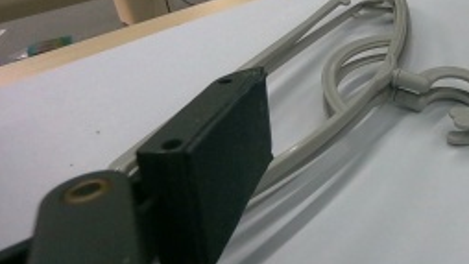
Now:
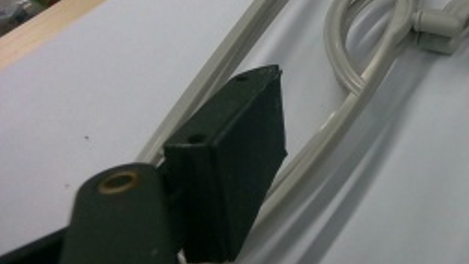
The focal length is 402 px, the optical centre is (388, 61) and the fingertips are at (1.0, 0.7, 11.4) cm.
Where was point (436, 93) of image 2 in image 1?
[403, 135]
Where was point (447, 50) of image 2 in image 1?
[417, 108]
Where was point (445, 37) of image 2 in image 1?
[416, 95]
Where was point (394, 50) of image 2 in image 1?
[375, 96]
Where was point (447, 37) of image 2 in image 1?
[418, 95]
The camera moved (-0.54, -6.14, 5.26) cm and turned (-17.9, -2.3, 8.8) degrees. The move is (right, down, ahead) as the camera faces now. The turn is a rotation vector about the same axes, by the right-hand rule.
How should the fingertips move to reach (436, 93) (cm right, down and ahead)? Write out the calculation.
Same point in image 1: (403, 135)
Lens distortion: small
With the camera's turn undone = (403, 135) rotated by (17.9, 2.3, -8.8) degrees = (421, 4)
Disparity in y = 4 - 93 = -89 px
Pixels from centre = 4 - 61 = -57 px
Depth = (focal length · move down - pixels from centre · move ahead) / disparity = (402 · (-6.14) - (-57) · 5.26) / (-89) = (-2468.28 - (-299.82)) / (-89) = -2168.46 / (-89) = 24.4 cm
Right of the camera = (x - centre x) · depth / focal length = (436 - 388) · 24.4 / 402 = 2.9 cm
Down from the camera = (y - centre y) · depth / focal length = (93 - 61) · 24.4 / 402 = 1.9 cm
Offset = (right, down, depth) - fingertips = (2.9, 1.9, 24.4) - (1.0, 0.7, 11.4) = (1.9, 1.2, 13.0) cm
Is that point where the fingertips would close? no
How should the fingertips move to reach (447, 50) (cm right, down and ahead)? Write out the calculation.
Same point in image 1: (417, 108)
Lens distortion: small
With the camera's turn undone = (417, 108) rotated by (17.9, 2.3, -8.8) degrees = (431, -25)
Disparity in y = -25 - 50 = -75 px
Pixels from centre = -25 - 61 = -86 px
Depth = (focal length · move down - pixels from centre · move ahead) / disparity = (402 · (-6.14) - (-86) · 5.26) / (-75) = (-2468.28 - (-452.36)) / (-75) = -2015.92 / (-75) = 26.9 cm
Right of the camera = (x - centre x) · depth / focal length = (447 - 388) · 26.9 / 402 = 3.9 cm
Down from the camera = (y - centre y) · depth / focal length = (50 - 61) · 26.9 / 402 = -0.7 cm
Offset = (right, down, depth) - fingertips = (3.9, -0.7, 26.9) - (1.0, 0.7, 11.4) = (2.9, -1.4, 15.5) cm
Is that point where the fingertips would close? no
